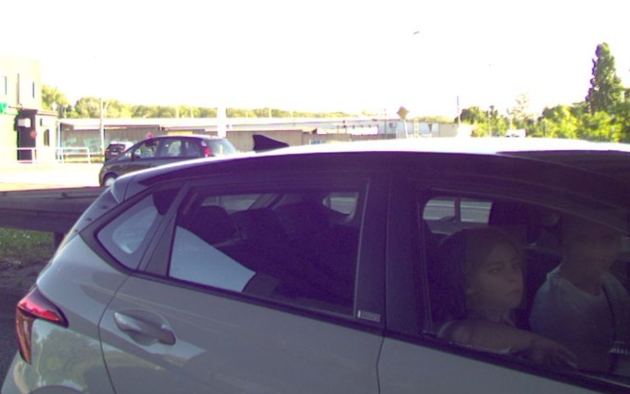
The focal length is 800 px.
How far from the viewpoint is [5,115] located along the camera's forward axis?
50.6m

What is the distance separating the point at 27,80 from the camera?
53.5 m

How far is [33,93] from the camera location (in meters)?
54.1

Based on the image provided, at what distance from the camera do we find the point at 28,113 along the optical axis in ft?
171

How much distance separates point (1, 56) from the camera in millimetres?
49679
